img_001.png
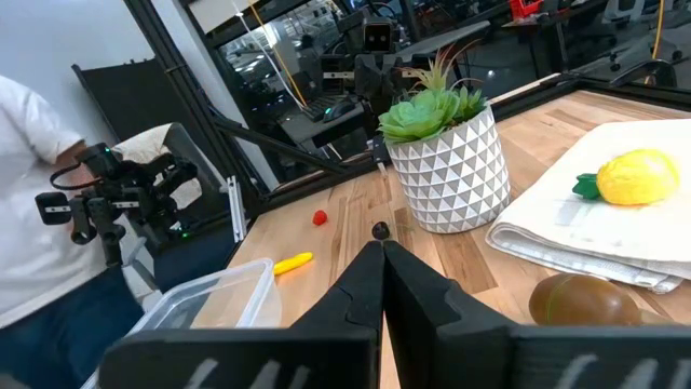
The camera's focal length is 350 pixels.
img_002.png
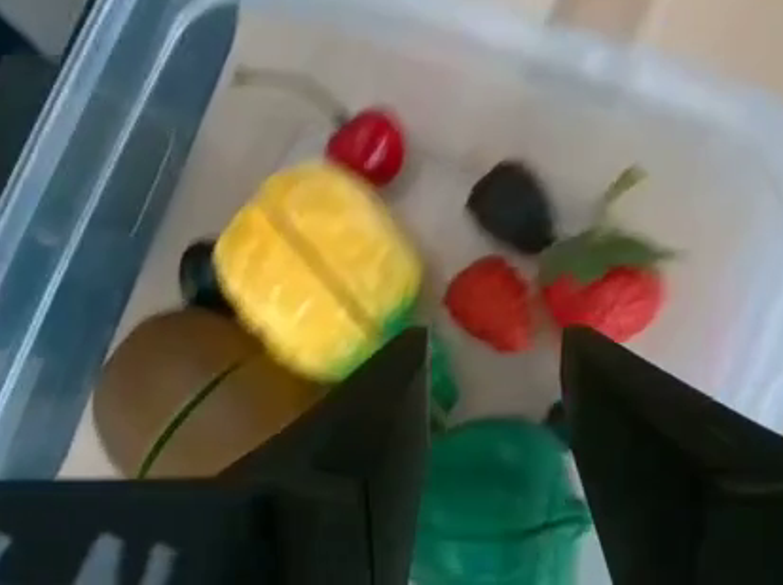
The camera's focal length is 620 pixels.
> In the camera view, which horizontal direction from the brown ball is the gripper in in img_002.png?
right
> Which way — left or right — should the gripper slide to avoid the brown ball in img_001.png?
left
